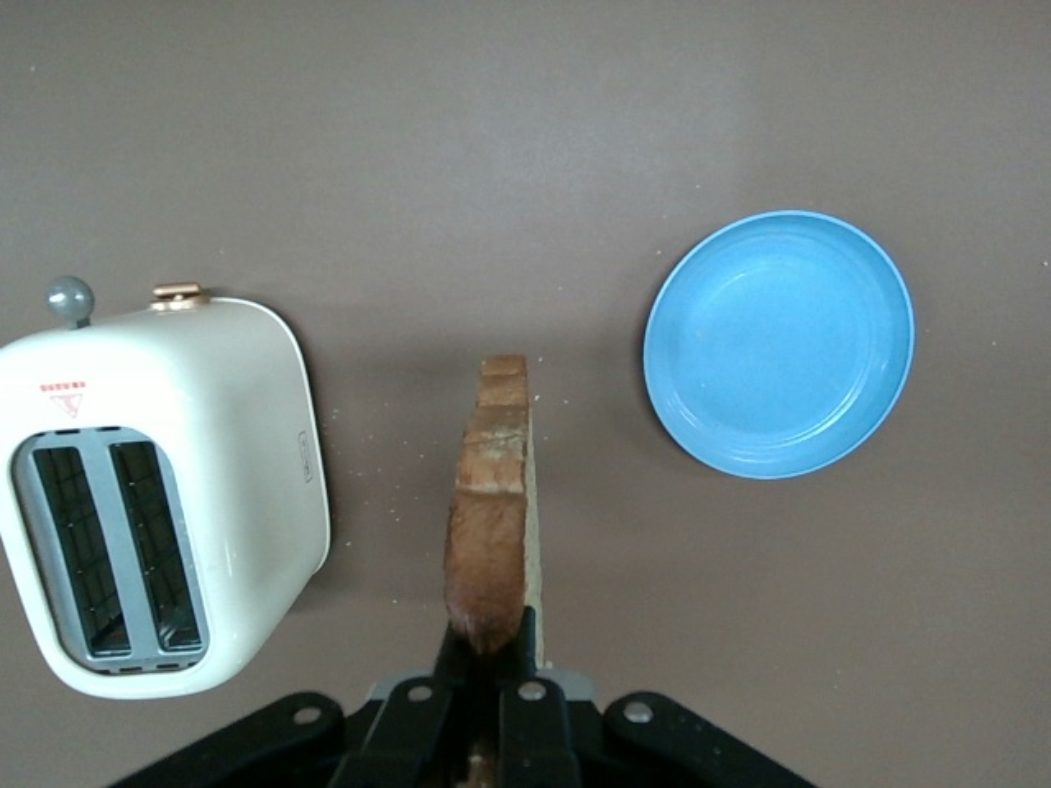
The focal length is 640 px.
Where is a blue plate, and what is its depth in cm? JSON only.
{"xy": [782, 335], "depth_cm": 47.9}
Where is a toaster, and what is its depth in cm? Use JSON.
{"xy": [166, 501], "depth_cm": 37.9}
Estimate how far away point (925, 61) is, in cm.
44.0
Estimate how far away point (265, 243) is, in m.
0.469
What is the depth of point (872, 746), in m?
0.576
